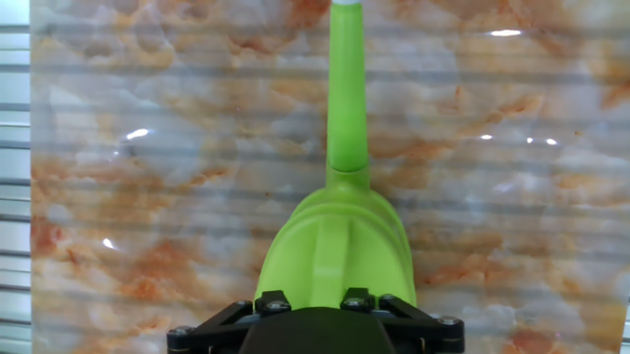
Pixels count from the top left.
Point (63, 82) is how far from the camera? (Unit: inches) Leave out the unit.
18.1
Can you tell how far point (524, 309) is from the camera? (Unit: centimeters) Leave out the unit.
42.6
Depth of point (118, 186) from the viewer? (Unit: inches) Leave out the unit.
18.3
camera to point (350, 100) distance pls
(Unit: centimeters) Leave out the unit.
32.5
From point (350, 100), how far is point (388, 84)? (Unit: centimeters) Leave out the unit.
10.7
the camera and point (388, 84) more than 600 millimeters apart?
no
